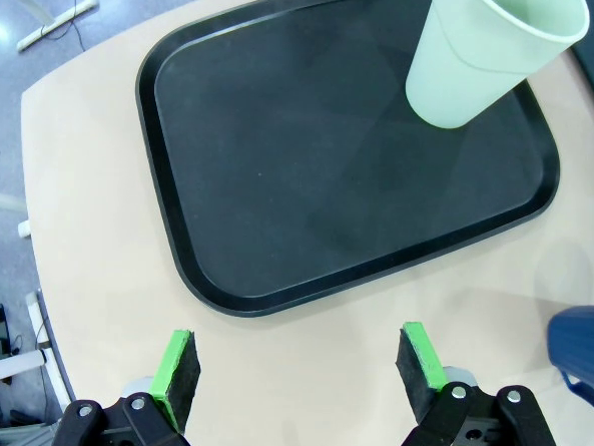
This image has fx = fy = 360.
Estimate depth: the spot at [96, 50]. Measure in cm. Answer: 31 centimetres
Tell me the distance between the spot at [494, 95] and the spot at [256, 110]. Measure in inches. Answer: 7 inches
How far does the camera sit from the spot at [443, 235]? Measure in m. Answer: 0.27 metres
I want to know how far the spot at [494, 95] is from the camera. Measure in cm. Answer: 21 centimetres
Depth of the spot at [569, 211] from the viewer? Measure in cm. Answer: 28 centimetres
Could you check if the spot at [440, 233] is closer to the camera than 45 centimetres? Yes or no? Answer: Yes
